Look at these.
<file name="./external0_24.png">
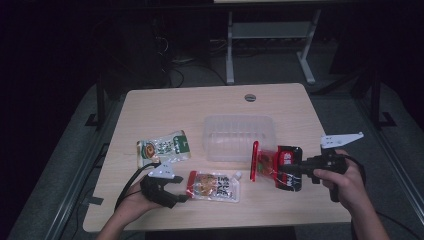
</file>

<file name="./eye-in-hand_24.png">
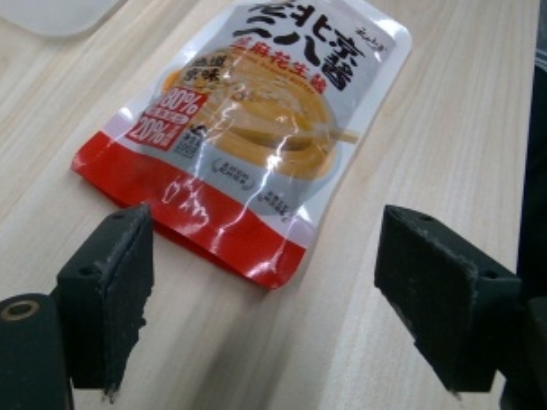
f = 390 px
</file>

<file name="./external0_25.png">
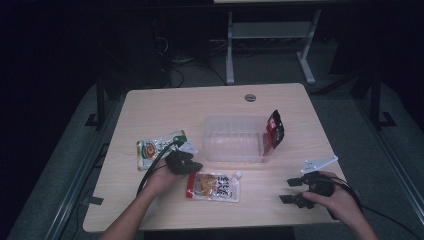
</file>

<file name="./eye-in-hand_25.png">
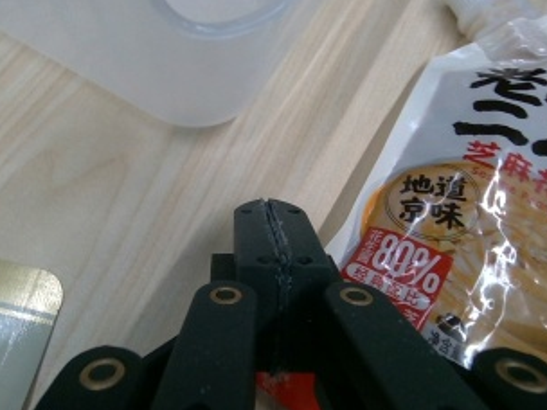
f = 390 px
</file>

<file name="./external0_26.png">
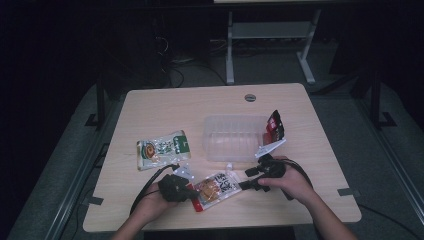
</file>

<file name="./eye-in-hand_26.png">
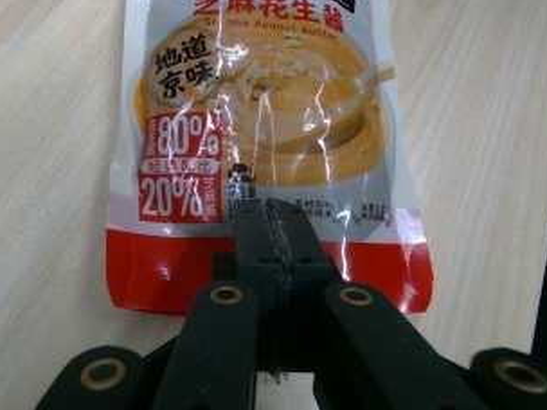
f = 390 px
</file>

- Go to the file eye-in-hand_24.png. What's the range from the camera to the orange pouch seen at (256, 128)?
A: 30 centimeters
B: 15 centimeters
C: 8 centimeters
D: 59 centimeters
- B
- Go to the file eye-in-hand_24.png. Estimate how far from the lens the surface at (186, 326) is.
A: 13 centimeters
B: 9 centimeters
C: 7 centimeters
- A
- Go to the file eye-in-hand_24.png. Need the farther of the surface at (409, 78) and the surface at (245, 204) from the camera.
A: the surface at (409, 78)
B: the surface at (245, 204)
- A
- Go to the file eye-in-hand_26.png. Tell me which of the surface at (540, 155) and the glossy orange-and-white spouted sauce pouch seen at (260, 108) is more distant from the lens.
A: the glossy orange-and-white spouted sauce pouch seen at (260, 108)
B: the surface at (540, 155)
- B
